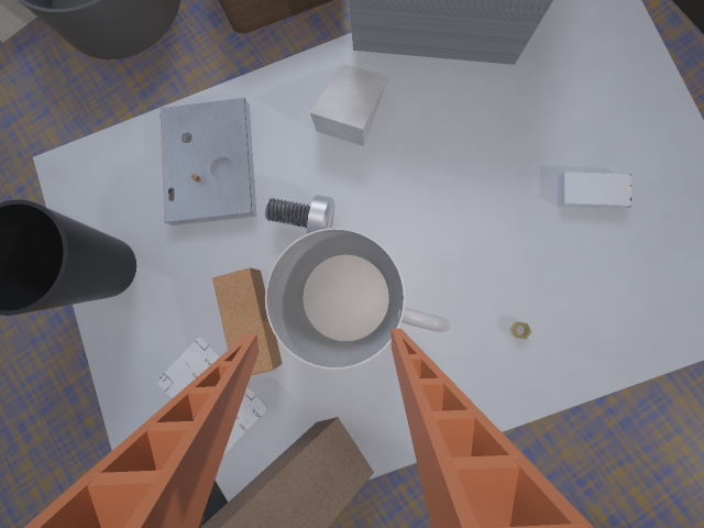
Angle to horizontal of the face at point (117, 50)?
about 90°
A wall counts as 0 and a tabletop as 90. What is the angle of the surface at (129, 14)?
about 0°
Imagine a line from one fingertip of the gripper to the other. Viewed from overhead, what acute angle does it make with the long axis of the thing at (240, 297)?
about 77°
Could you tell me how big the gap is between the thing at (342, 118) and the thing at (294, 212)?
about 5.8 centimeters
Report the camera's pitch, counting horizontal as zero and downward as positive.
about 83°
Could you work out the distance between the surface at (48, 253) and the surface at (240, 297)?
about 16.5 centimeters
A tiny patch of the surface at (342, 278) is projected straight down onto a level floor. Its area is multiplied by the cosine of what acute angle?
about 0°
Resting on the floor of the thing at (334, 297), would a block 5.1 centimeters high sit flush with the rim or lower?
yes
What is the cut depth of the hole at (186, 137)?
about 0.6 centimeters
